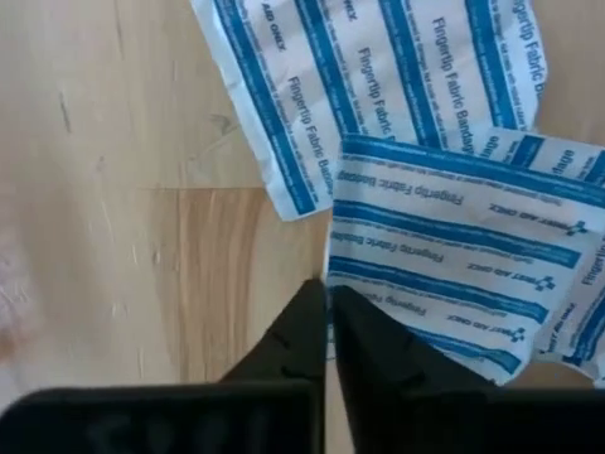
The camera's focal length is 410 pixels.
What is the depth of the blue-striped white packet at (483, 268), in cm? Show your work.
Physical size: about 5.7 cm
Edge pixels: (331, 233), (568, 289)
Apparent size = sqrt((568 - 331)^2 + (289 - 233)^2) = 244 px
Depth = focal length * physical size / apparent size = 410 * 5.7 / 244 = 9.6 cm
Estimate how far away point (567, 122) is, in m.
0.09
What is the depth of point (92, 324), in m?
0.12
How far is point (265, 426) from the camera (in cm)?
3.6
